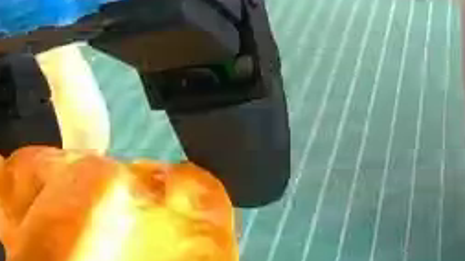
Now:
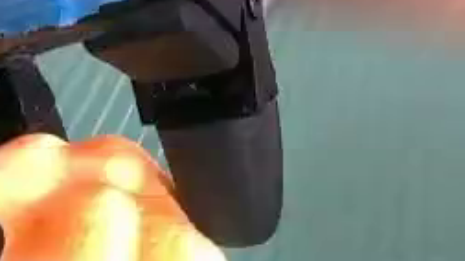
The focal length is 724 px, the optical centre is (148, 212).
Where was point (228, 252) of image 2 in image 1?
hidden
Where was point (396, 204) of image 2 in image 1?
[342, 59]
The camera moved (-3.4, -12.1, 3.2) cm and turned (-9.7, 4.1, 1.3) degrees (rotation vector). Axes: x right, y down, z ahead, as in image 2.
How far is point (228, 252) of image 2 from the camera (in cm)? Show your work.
Match in image 1: hidden, so can't triangulate
Depth ≈ 25.7 cm
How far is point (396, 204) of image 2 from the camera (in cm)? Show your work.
Match in image 1: (342, 59)
Lens distortion: small
Corrected for the turn = (342, 59) rotated by (9.7, -4.1, -1.3) degrees = (291, -75)
Parallax in y = -75 − 204 = -279 px
Pixels from centre = -75 − 212 = -287 px
Depth = (focal length × move down − pixels from centre × move ahead) / parallax = (724 × (-12.1) − (-287) × 3.2) / (-279) = (-8760.4 − (-918.4)) / (-279) = -7842 / (-279) = 28.1 cm
